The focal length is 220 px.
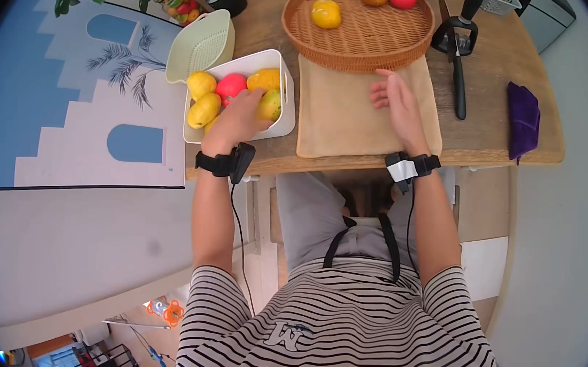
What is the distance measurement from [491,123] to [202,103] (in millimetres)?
649

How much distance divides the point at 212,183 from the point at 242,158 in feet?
0.257

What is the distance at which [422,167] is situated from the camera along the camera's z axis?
1.047ft

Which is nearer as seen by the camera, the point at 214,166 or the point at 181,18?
the point at 214,166

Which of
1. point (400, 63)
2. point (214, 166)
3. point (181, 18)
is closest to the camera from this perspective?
point (214, 166)

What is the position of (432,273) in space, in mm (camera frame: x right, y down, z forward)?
(236, 153, 302)

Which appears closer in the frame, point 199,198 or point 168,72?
point 199,198

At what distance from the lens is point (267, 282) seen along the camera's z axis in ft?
4.004

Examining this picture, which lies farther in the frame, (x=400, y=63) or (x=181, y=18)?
(x=181, y=18)

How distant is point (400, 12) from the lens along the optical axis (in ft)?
1.221

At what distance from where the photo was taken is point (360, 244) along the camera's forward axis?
435 millimetres

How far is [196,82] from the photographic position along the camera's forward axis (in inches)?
16.45

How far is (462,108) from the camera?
341 millimetres

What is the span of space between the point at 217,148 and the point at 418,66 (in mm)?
426

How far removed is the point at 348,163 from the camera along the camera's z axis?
43.4 centimetres

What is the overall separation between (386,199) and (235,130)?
0.866 meters

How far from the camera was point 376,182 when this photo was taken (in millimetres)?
1038

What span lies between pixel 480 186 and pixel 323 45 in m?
1.148

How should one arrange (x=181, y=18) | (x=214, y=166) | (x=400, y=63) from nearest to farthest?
(x=214, y=166), (x=400, y=63), (x=181, y=18)

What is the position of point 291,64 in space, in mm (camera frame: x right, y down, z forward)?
(-7, -283, 472)

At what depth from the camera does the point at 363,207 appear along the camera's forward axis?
40.69 inches

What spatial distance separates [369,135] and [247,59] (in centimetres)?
29.6

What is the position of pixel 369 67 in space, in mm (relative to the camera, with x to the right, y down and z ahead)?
(141, -221, 360)
